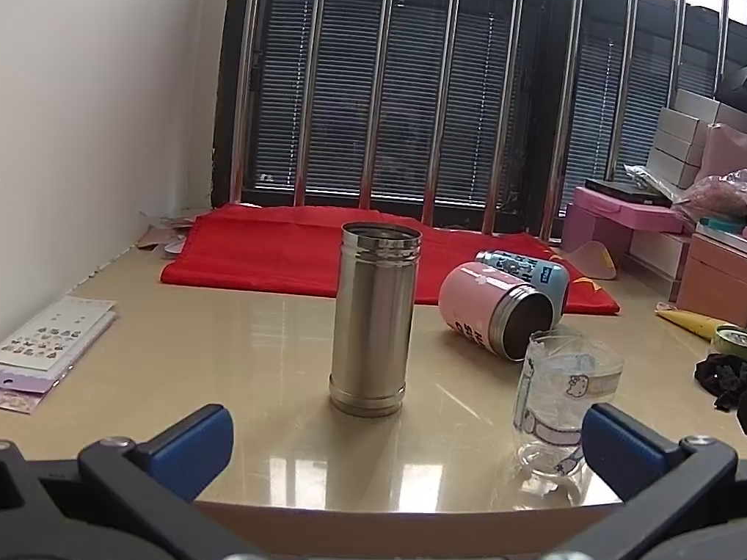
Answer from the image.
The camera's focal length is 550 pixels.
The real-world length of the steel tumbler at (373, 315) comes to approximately 6.2 in.
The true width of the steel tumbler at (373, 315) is 2.4 in.
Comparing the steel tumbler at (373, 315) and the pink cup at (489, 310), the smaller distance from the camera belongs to the steel tumbler.
